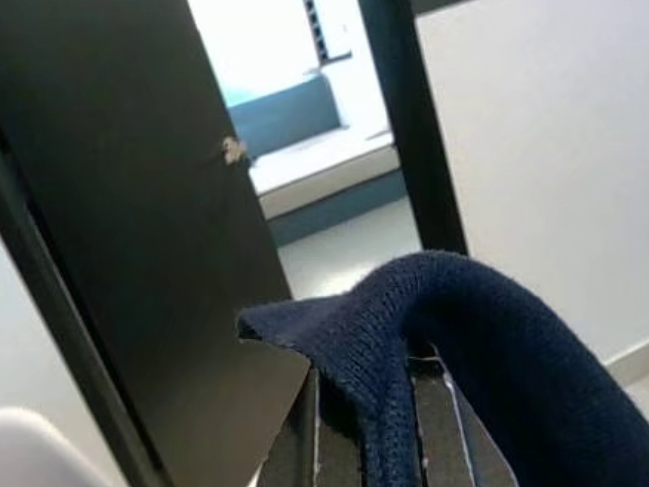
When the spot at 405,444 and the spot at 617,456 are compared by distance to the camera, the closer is the spot at 405,444.
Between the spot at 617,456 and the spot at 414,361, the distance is 4.0 cm.
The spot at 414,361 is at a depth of 8.1 cm.
